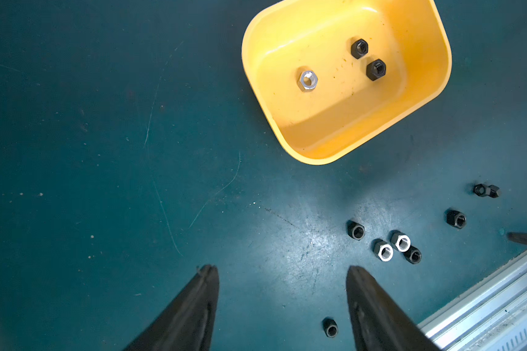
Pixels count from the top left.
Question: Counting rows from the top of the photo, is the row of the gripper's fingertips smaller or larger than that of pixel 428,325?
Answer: smaller

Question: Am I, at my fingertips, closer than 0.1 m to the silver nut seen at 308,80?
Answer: no

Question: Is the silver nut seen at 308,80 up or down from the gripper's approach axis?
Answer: up

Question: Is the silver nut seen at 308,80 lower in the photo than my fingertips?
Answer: no

